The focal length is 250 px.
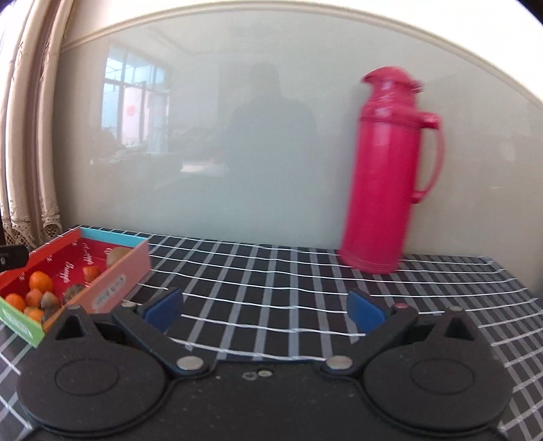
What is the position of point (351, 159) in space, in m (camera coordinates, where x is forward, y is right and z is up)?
(0.503, 0.182, 0.152)

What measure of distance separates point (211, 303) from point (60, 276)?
0.911 ft

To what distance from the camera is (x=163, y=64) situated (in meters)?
0.46

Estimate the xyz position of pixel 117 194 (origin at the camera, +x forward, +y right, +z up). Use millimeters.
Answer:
(569, -385, 95)

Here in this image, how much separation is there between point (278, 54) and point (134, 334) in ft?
1.82

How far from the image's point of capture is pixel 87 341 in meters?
0.06

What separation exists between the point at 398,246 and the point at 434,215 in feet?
0.63

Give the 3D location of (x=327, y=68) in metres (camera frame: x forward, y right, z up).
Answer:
(0.440, 0.129, 0.343)

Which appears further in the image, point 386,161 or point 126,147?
point 126,147

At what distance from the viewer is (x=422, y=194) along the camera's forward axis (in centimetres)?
40.0

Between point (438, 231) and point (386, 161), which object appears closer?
point (386, 161)

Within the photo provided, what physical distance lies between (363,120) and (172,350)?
45.9 centimetres

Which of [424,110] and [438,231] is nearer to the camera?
[424,110]

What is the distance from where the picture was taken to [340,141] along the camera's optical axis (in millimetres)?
493

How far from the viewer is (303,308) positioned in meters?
0.34

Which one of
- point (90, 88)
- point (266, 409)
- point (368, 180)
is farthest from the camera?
point (90, 88)

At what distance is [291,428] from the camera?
3.7 cm

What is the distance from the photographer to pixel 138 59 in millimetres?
451

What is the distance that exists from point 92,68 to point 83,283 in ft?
1.87

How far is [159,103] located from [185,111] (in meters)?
0.07

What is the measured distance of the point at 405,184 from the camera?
1.293ft

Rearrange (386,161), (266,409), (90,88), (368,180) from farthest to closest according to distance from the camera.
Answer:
(90,88), (368,180), (386,161), (266,409)

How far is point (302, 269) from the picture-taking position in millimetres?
453
